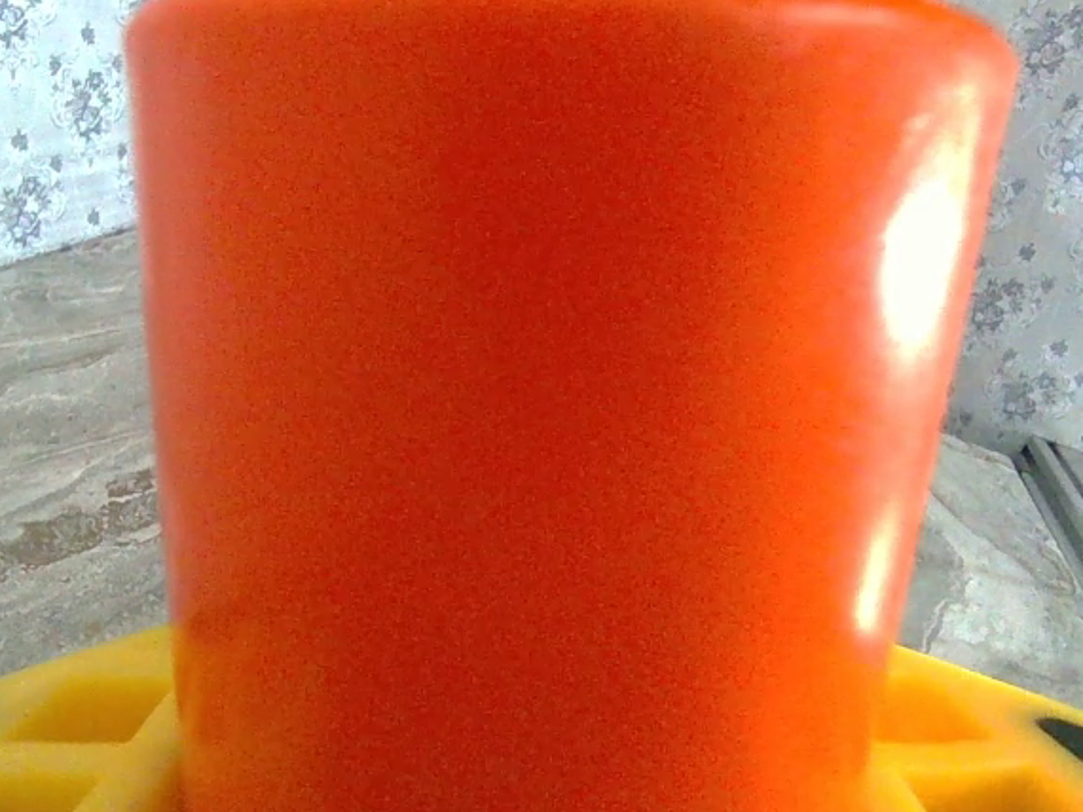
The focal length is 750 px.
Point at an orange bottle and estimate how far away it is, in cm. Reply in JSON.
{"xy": [562, 219], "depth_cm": 4.1}
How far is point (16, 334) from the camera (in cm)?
42.9
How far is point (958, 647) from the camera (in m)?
0.377
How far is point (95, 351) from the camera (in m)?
0.432
